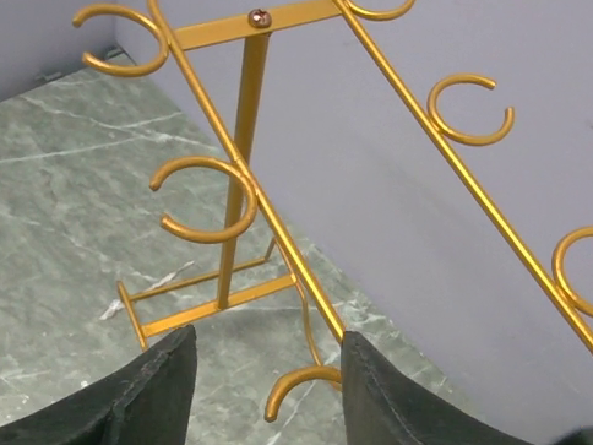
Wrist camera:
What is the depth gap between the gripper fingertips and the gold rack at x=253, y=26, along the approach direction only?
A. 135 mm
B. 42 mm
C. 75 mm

A.

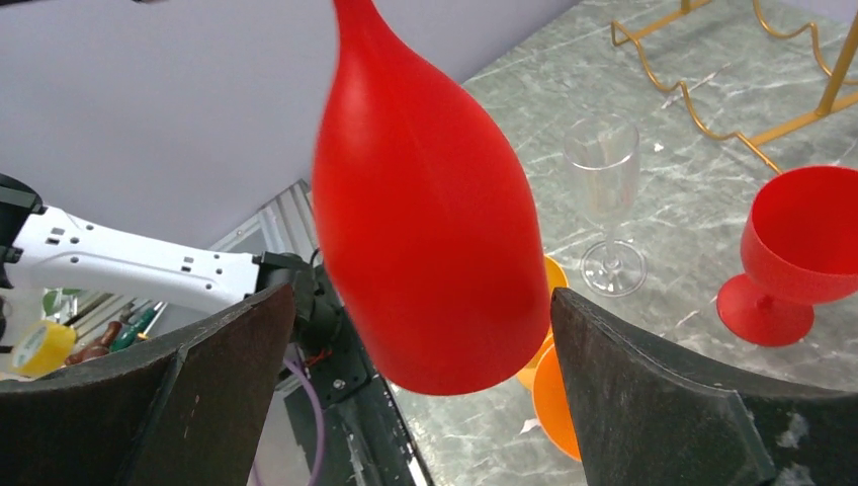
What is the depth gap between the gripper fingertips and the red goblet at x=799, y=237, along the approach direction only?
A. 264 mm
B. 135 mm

B.

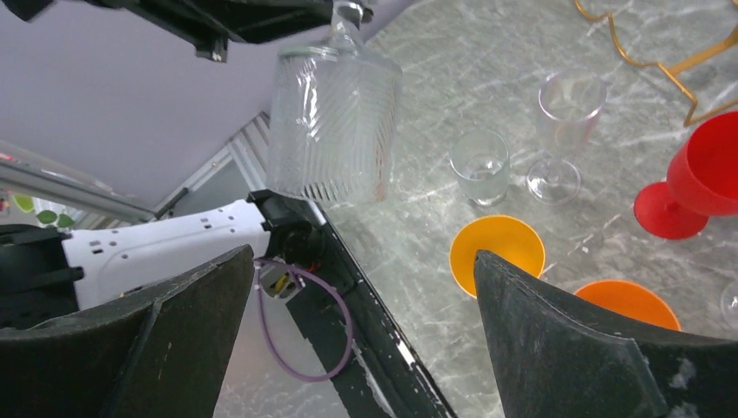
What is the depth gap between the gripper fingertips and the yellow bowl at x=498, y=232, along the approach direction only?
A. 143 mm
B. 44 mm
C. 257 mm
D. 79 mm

A.

